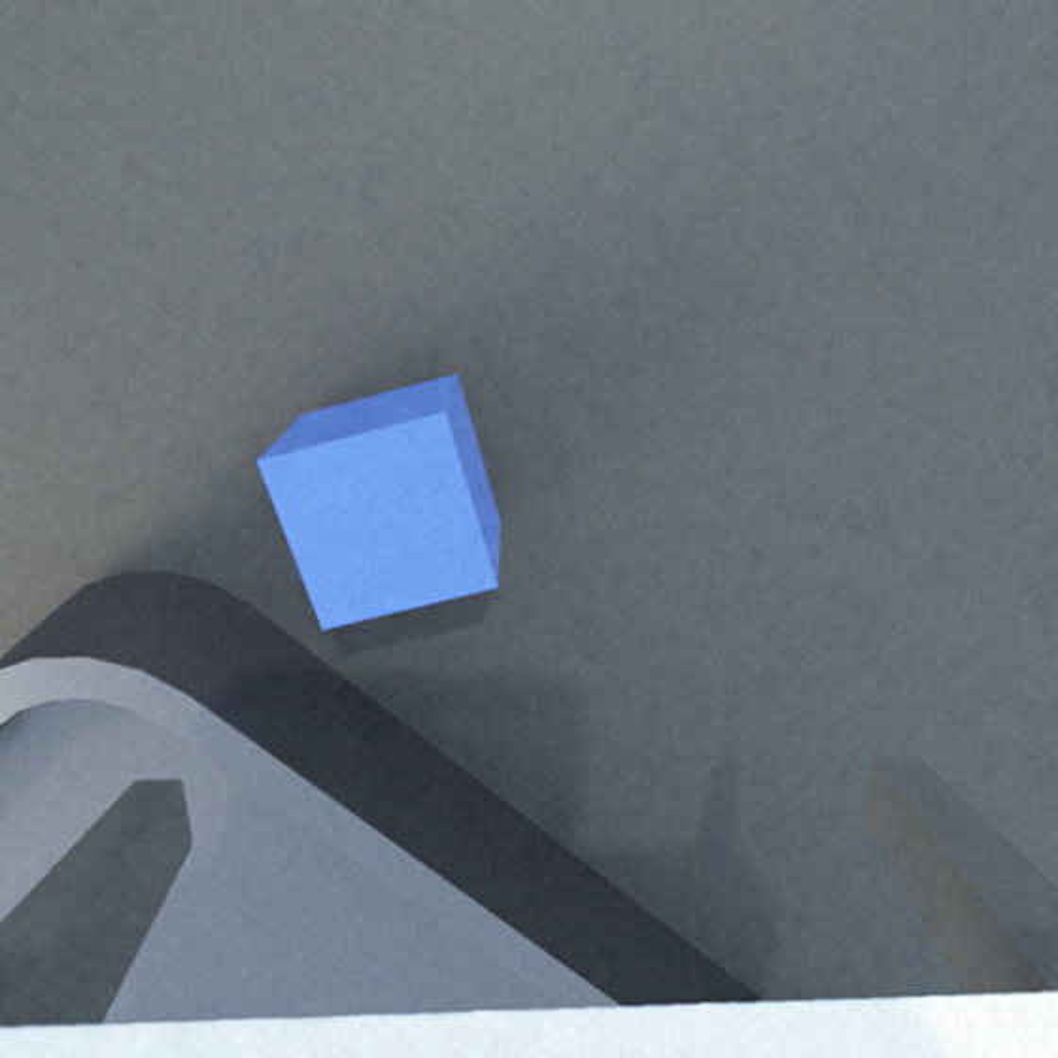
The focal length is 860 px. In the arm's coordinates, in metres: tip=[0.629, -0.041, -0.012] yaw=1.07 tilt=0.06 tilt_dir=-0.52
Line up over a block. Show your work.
Block: at (386, 503)
Where the gripper would land: (524, 601)
Error right in the picture: about -0.021 m
Error up in the picture: about 0.032 m
Picture right, in the arm's axes = (cos(yaw), sin(yaw)) = (cos(1.07), sin(1.07)) = (0.480, 0.877)
Picture up, in the arm's axes = (-sin(yaw), cos(yaw)) = (-0.877, 0.480)
Move = error right * picture right + error up * picture up = -0.021 * (0.480, 0.877) + 0.032 * (-0.877, 0.480) = (-0.038, -0.003) m
New position = tip + move = (0.629, -0.041) + (-0.038, -0.003) = (0.591, -0.044) m
Distance to move = sqrt((-0.038)^2 + (-0.003)^2) = 0.038 m
Lined up before the move (within 0.02 m)? 0.038 >= 0.02, so no
